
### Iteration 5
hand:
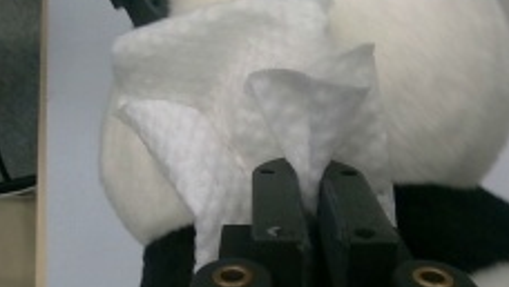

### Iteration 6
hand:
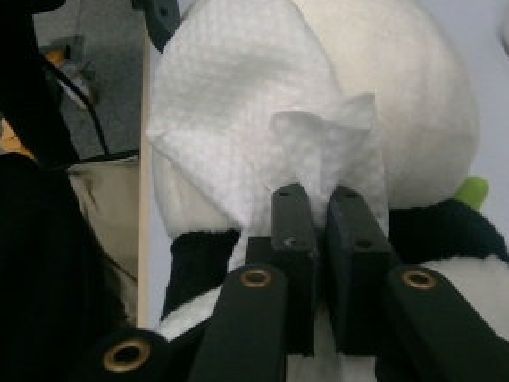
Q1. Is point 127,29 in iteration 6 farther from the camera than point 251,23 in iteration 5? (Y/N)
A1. Y

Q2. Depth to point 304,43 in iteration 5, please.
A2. 13.0 cm


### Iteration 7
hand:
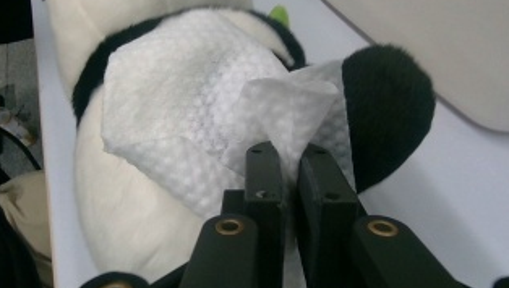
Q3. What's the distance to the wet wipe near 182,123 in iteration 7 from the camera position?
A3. 11.5 cm

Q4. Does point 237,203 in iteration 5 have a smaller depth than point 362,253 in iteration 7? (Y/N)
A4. N

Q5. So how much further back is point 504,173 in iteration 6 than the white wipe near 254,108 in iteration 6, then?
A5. 11.2 cm

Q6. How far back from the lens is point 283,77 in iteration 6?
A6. 13.2 cm

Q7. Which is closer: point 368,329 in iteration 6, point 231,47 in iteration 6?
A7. Point 368,329 in iteration 6

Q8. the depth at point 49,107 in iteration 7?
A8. 32.7 cm

